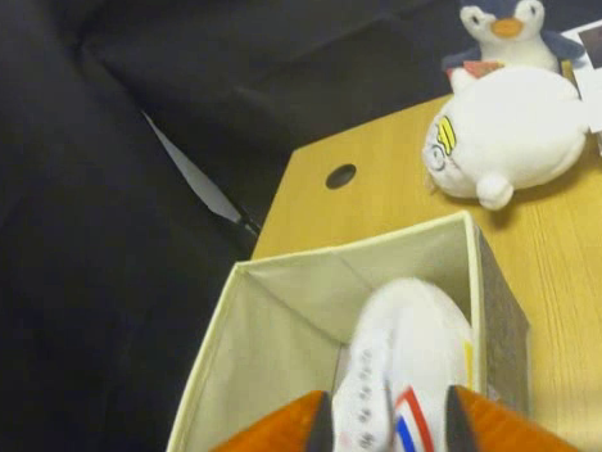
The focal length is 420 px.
What's the z-distance of the storage box @ [270, 331] from the camera? Roughly is fine. (Use "unknown" if it's out of view.) -> 341 millimeters
Point to a round plush, then give the depth in millimeters. (Use "unknown" if it's out of view.) -> [507, 132], 368 millimeters
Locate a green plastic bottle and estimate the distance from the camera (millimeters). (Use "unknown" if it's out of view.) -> unknown
Would you say the penguin toy is behind point [388, 156], depth-wise, from the camera's view? (Use "unknown" if it's out of view.) -> no
